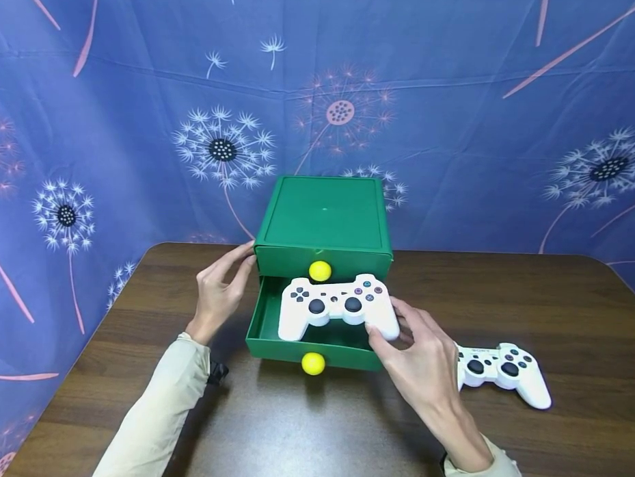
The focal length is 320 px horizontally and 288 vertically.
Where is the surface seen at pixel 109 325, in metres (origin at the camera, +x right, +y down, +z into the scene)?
(-0.394, 0.183, 0.560)

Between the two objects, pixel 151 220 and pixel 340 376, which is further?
pixel 151 220

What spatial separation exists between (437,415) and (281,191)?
39.0 centimetres

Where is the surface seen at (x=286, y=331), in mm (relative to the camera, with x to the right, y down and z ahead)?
(-42, 138, 421)

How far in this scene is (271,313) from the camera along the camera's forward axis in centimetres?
51.6

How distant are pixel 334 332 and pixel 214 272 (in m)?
0.213

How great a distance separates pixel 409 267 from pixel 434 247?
0.078m

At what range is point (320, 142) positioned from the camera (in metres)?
0.532

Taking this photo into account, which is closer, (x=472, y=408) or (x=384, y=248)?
(x=384, y=248)

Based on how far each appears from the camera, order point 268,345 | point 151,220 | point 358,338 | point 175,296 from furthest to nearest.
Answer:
point 151,220 > point 175,296 > point 358,338 > point 268,345

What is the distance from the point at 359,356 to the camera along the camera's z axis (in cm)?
44.1

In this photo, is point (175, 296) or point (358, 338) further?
point (175, 296)

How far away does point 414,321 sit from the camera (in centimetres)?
37.1

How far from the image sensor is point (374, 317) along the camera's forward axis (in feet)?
1.347

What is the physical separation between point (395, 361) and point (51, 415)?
519 mm

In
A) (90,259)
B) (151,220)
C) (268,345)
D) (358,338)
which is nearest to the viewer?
(268,345)

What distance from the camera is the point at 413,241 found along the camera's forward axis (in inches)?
28.86

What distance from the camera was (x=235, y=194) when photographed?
0.621m

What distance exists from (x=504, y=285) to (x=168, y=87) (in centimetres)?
72.8

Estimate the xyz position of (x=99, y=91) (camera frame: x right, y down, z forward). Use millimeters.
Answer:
(-344, -258, 464)

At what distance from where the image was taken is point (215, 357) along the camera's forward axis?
519mm

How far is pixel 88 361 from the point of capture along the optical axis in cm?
50.4

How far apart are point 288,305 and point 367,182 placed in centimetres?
27.8
